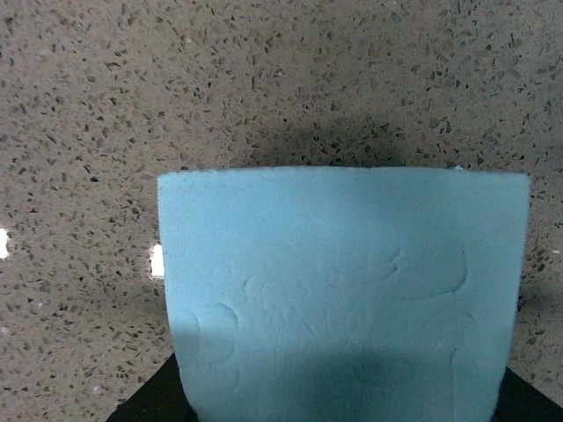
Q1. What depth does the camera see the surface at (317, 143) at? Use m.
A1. Roughly 0.110m from the viewpoint.

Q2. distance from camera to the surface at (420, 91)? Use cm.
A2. Maybe 10.7cm.

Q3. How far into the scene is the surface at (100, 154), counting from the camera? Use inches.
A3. It's 4.4in away.

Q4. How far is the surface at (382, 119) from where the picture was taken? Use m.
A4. 0.109m.

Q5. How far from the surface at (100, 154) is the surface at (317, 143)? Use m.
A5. About 0.070m, straight-line.

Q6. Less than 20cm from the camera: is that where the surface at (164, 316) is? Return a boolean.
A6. true

